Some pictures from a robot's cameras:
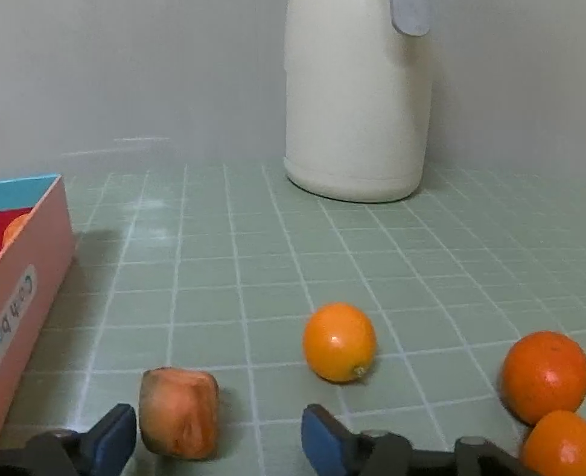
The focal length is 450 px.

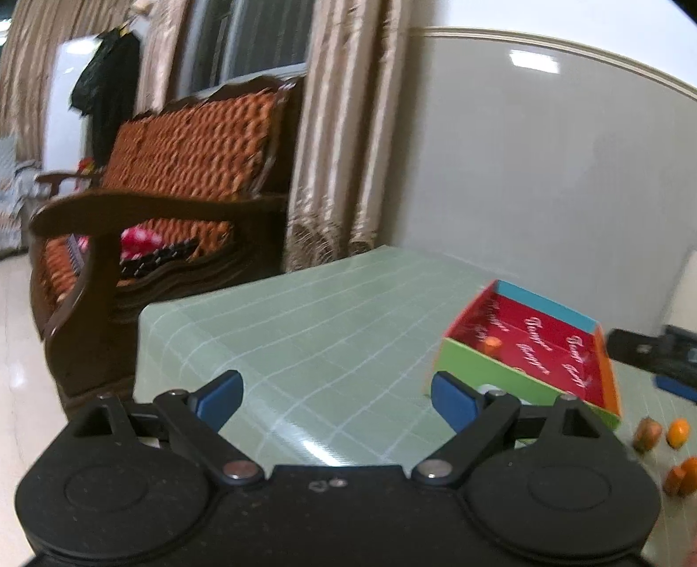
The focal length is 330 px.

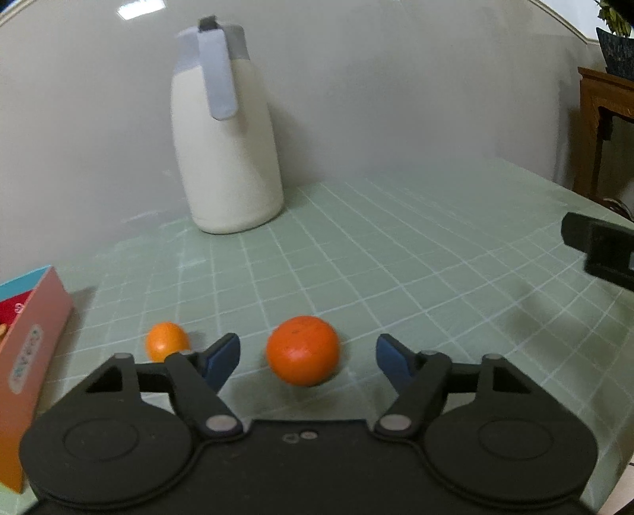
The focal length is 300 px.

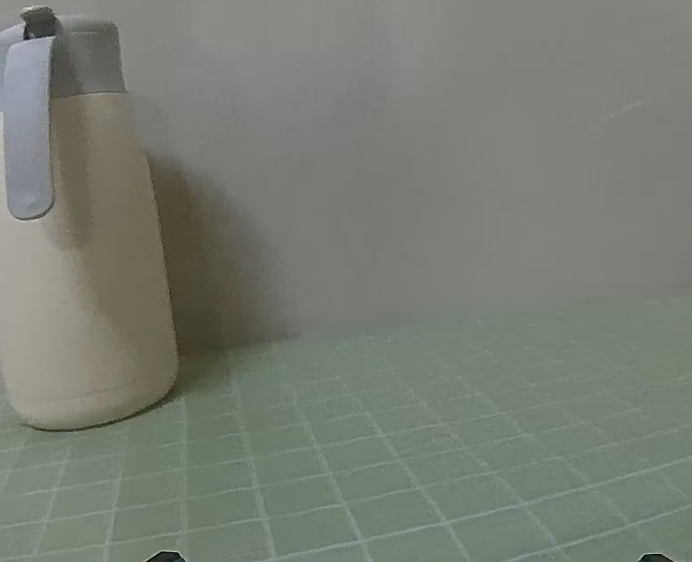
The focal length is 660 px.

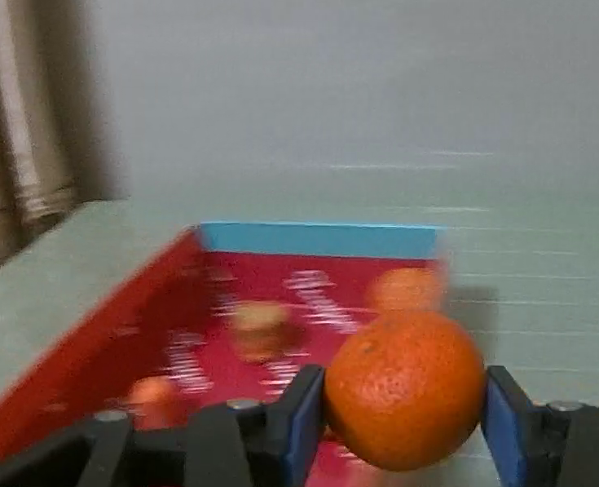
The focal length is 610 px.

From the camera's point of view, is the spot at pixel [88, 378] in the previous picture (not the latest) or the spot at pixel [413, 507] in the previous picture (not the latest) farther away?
Between the spot at pixel [88, 378] in the previous picture (not the latest) and the spot at pixel [413, 507] in the previous picture (not the latest), the one that lies farther from the camera is the spot at pixel [88, 378] in the previous picture (not the latest).
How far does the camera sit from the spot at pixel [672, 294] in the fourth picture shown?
As far as I can tell, the spot at pixel [672, 294] in the fourth picture shown is 63.0 cm from the camera.
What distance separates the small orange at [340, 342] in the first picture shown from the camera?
The small orange at [340, 342] in the first picture shown appears at a camera distance of 17.5 cm.
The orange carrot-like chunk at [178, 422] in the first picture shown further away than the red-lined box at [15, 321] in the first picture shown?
No.
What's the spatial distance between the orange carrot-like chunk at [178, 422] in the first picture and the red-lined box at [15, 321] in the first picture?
Going straight from the orange carrot-like chunk at [178, 422] in the first picture to the red-lined box at [15, 321] in the first picture covers 9.9 cm.
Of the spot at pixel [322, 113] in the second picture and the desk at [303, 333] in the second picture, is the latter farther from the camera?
No.
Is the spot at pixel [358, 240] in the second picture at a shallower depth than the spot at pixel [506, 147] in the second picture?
No.
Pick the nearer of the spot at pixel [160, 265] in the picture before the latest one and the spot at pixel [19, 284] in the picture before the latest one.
Between the spot at pixel [160, 265] in the picture before the latest one and the spot at pixel [19, 284] in the picture before the latest one, the one closer to the camera is the spot at pixel [19, 284] in the picture before the latest one.
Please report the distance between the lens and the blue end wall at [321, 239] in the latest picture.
The picture puts the blue end wall at [321, 239] in the latest picture at a depth of 36.6 cm.
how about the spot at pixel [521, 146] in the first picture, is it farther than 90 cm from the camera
No.
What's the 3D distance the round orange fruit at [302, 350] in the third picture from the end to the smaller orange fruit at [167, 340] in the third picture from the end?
The Euclidean distance from the round orange fruit at [302, 350] in the third picture from the end to the smaller orange fruit at [167, 340] in the third picture from the end measures 9.0 cm.
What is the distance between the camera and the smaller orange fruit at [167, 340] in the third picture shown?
Seen from the camera, the smaller orange fruit at [167, 340] in the third picture shown lies at a depth of 16.9 cm.
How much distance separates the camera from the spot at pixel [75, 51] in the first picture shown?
The z-distance from the camera to the spot at pixel [75, 51] in the first picture shown is 40.9 cm.
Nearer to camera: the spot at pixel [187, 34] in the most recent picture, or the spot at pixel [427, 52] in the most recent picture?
In the depth comparison of the spot at pixel [187, 34] in the most recent picture and the spot at pixel [427, 52] in the most recent picture, the closer one is the spot at pixel [427, 52] in the most recent picture.
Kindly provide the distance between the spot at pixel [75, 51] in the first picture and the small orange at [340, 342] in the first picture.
distance from the spot at pixel [75, 51] in the first picture to the small orange at [340, 342] in the first picture is roughly 41.6 cm
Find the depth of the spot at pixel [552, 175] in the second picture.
The distance between the lens and the spot at pixel [552, 175] in the second picture is 52.4 cm.
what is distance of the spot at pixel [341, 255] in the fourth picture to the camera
The range from the camera to the spot at pixel [341, 255] in the fourth picture is 57.1 cm.
